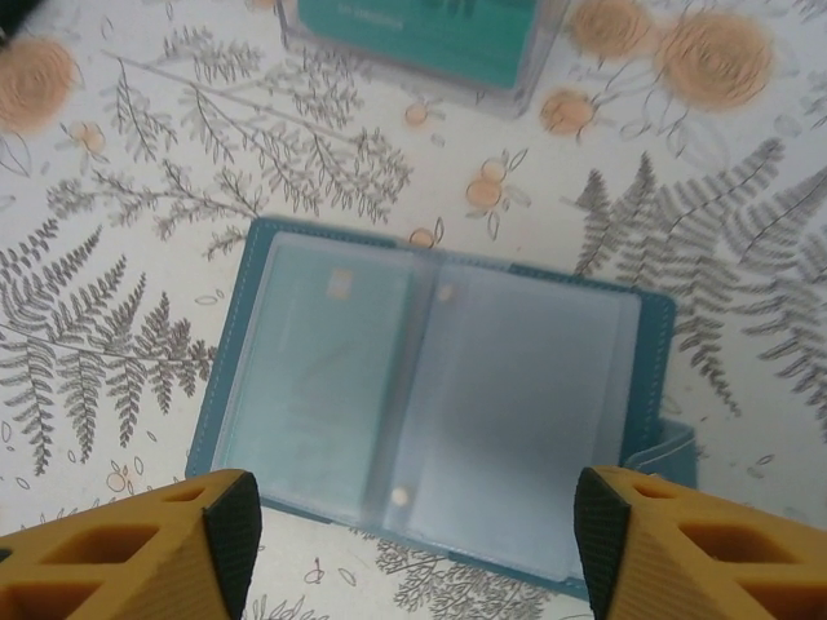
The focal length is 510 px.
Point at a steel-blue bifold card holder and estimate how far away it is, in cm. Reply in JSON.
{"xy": [415, 397], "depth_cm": 17.9}
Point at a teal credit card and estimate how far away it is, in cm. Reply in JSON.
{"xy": [469, 39], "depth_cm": 17.9}
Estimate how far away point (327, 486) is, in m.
0.178
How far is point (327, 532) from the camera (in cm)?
18.3
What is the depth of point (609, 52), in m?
0.195
